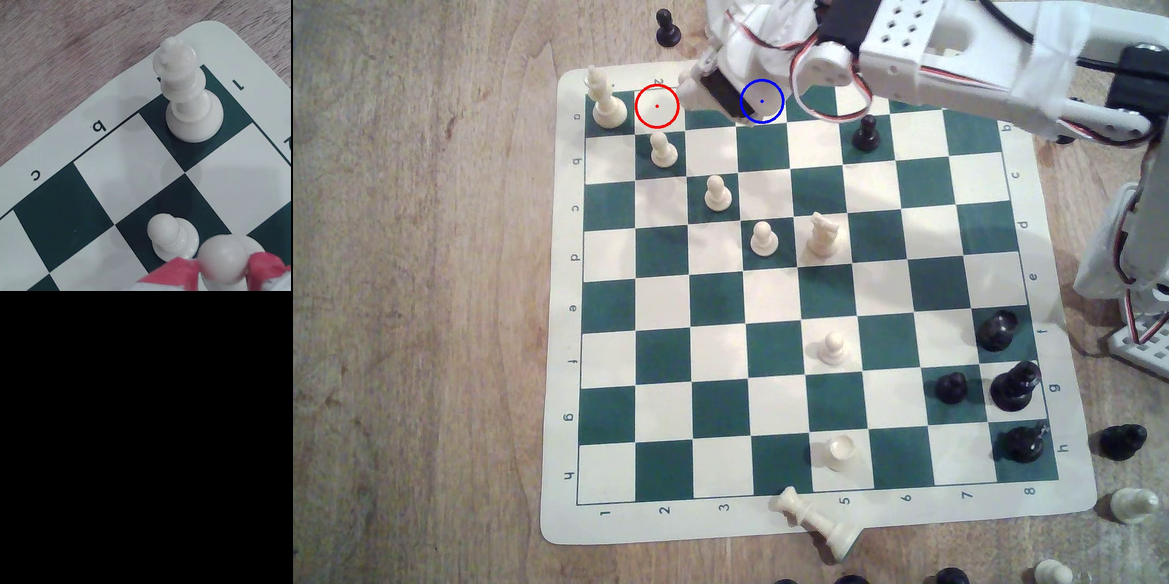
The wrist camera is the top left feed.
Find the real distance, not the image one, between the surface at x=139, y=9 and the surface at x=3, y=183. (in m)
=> That's roughly 0.112 meters.
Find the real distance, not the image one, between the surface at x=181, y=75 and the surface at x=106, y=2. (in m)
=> That's roughly 0.108 meters.
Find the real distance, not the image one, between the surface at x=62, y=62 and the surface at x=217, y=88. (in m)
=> That's roughly 0.082 meters.
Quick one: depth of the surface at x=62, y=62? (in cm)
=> Estimated at 24.5 centimeters.
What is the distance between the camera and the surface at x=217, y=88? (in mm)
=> I'd say 218 millimeters.
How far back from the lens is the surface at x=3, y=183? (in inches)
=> The surface at x=3, y=183 sits about 9.0 inches away.
